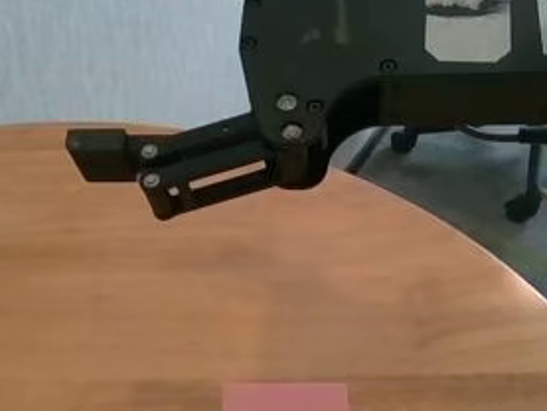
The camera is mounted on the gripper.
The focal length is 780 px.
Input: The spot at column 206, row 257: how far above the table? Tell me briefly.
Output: Measured up from the table, the spot at column 206, row 257 is at 0mm.
